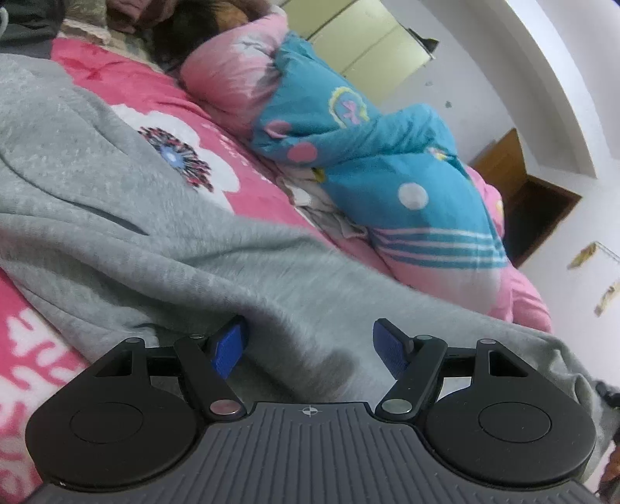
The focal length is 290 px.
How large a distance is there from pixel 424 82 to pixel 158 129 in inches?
101.20

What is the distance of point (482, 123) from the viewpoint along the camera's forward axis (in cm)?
224.8

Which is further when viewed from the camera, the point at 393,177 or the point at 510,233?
the point at 510,233

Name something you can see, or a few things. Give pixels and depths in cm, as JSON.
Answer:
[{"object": "pink flowered bedspread", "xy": [240, 182], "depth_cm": 45.3}]

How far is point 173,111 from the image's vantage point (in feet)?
1.393

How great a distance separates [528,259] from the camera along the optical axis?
1919 mm

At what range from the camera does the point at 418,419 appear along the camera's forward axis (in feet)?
0.201

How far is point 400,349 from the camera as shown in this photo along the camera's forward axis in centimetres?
10.8

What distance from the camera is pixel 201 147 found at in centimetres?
41.8

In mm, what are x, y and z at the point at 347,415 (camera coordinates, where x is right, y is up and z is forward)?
(9, -39, 62)

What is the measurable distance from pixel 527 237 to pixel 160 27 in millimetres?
2842

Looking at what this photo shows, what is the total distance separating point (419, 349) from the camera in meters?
0.100

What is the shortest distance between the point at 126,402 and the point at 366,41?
7.553 feet

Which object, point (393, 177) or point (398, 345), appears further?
point (393, 177)

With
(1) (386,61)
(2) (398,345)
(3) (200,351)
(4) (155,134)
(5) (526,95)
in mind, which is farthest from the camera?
(5) (526,95)

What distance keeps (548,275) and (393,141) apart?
6.501 feet

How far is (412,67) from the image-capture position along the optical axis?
5.789ft

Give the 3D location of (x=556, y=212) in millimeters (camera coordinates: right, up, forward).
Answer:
(2184, 363, 1878)
